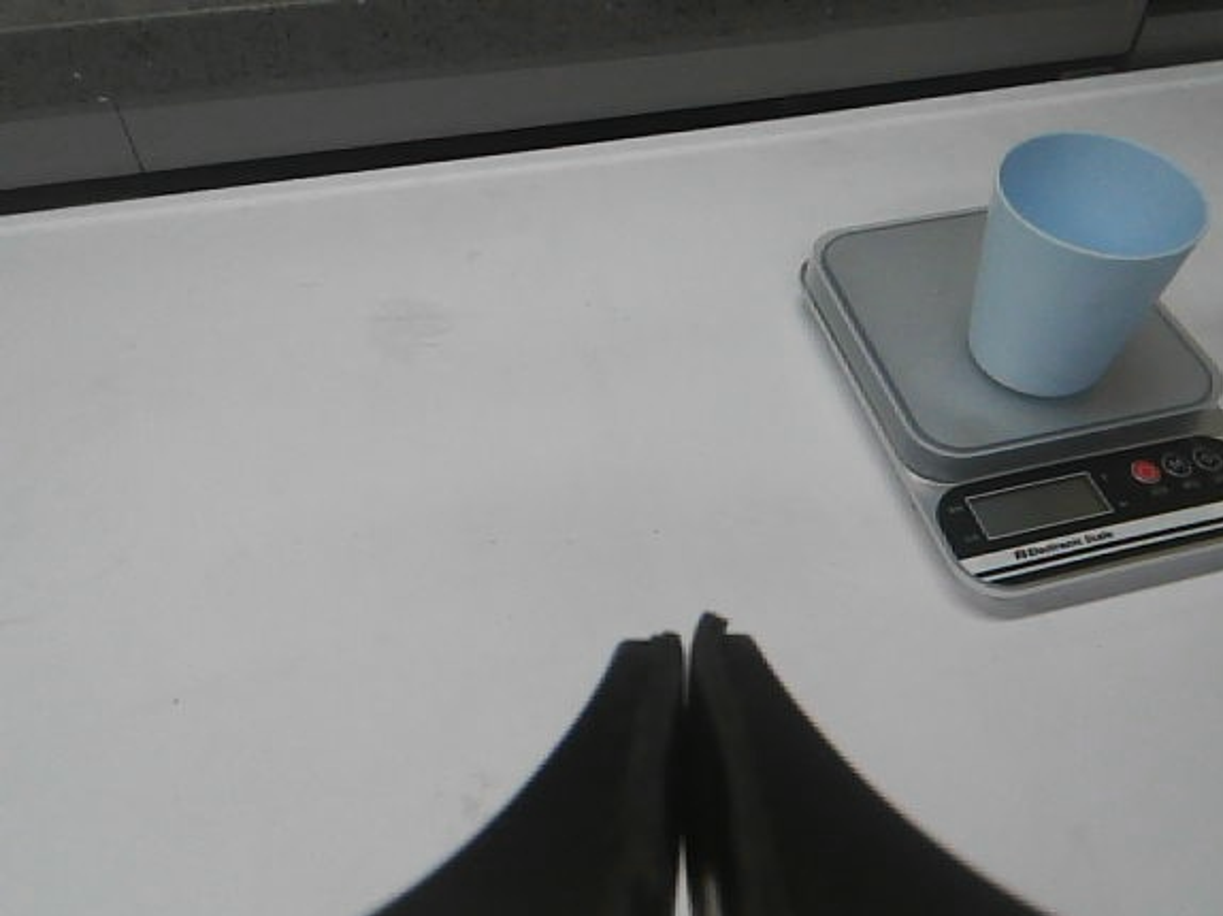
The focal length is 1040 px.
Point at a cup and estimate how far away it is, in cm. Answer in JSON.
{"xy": [1091, 224], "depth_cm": 42.1}
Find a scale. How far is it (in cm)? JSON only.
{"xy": [1123, 484], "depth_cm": 42.4}
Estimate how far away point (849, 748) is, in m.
0.368
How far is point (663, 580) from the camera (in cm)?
41.2
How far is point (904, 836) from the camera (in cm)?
7.8
